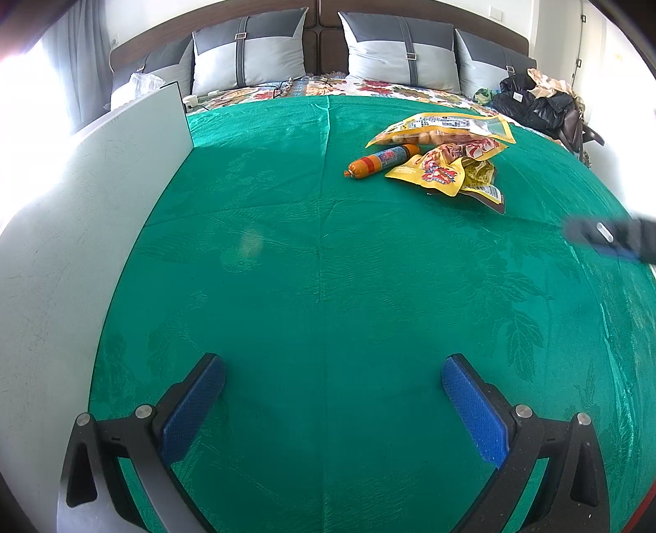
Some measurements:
What's the depth to the green cloth located at (328, 268) in inches? Answer: 5.6in
Is the distance from the camera to the orange sausage stick located at (380, 160) greater than the distance to the point at (387, 220)? Answer: yes
Verify: the floral sheet located at (370, 88) has smaller depth from the camera than the point at (541, 226). Answer: no
How far off is the point at (329, 371) from whoever took this picture in inches? Answer: 4.2in
